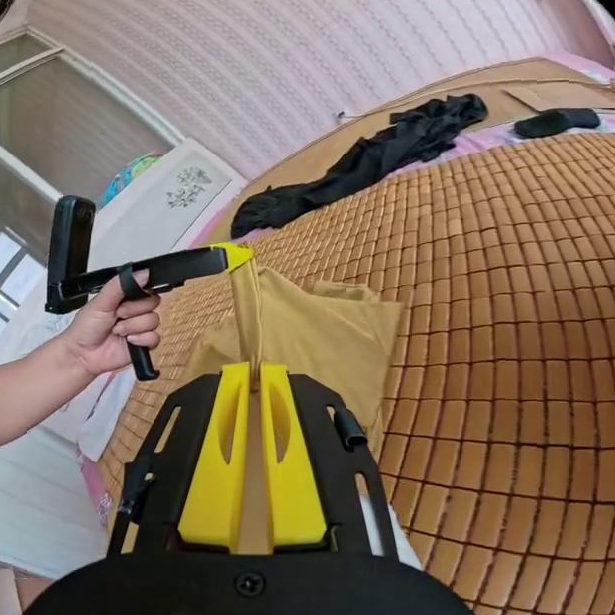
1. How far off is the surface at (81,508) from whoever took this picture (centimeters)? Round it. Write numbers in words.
Eighty-one centimetres
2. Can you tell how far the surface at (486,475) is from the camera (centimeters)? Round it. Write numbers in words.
Seventeen centimetres
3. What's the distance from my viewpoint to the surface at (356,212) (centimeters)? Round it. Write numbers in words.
Sixty centimetres
